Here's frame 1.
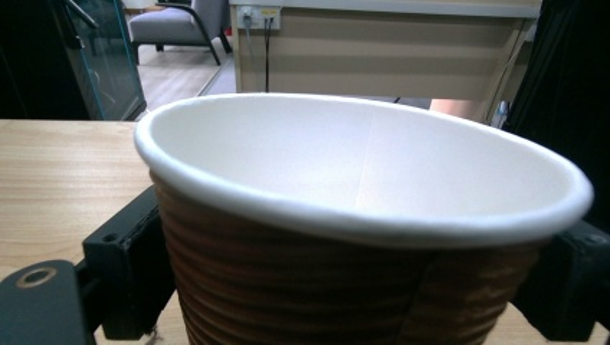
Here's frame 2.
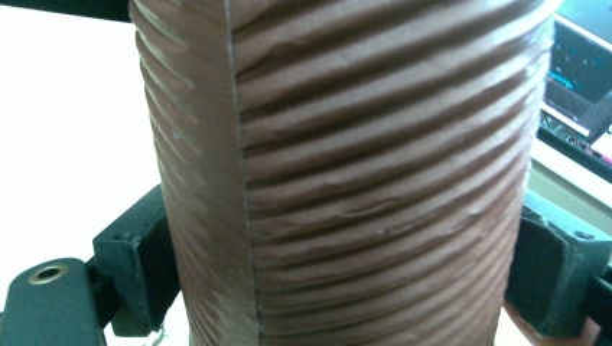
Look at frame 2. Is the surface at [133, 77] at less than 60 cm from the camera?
Yep.
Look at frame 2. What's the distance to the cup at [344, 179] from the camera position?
5 cm.
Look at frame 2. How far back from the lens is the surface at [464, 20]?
4 cm.
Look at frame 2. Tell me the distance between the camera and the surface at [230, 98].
4 cm.
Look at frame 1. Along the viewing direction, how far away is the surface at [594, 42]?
91 cm.
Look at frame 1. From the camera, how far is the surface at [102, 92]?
143 cm.
